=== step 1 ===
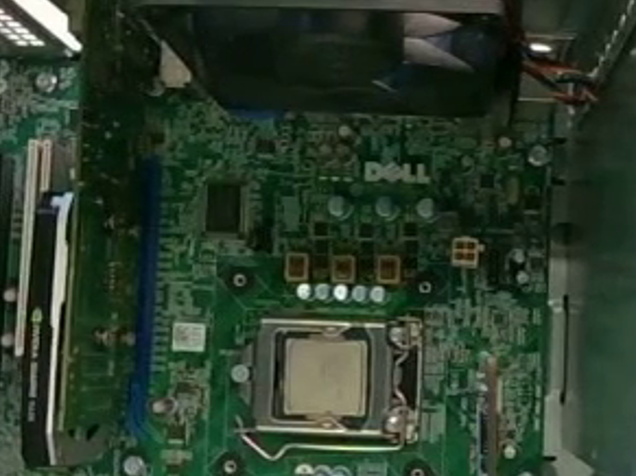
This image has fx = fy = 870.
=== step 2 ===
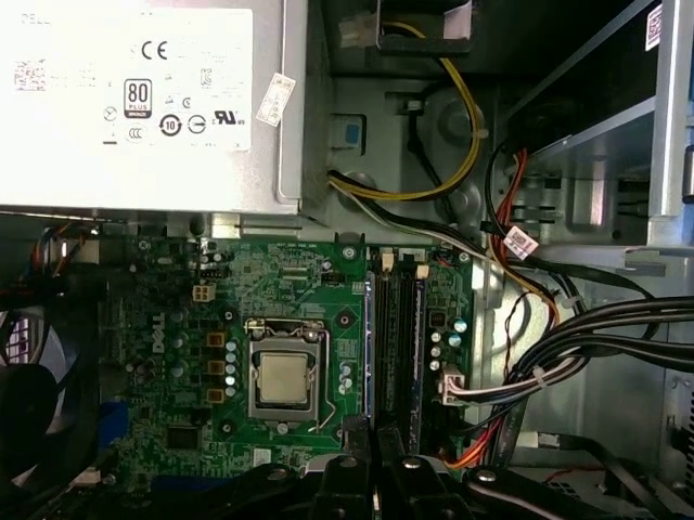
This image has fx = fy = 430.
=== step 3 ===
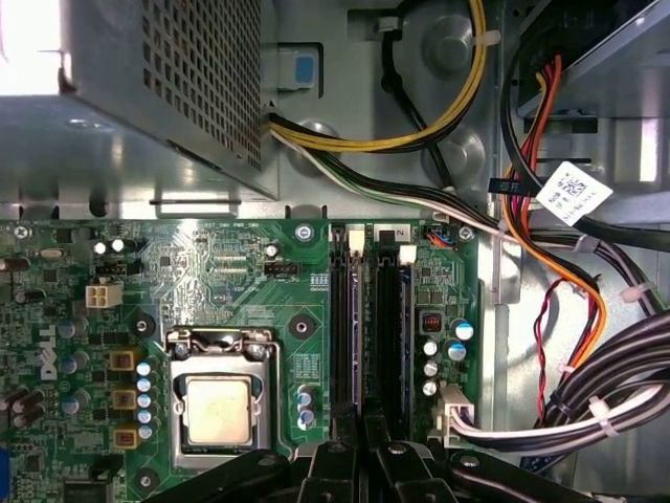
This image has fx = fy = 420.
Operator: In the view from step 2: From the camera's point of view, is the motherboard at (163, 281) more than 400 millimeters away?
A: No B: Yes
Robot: A
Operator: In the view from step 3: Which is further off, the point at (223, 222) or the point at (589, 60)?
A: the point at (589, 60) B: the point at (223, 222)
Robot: B
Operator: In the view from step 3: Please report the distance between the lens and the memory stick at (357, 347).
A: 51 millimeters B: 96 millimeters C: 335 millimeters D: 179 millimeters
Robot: D
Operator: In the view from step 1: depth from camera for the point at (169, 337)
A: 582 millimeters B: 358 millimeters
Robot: B
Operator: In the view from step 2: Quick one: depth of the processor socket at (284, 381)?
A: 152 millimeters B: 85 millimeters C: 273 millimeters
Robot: C
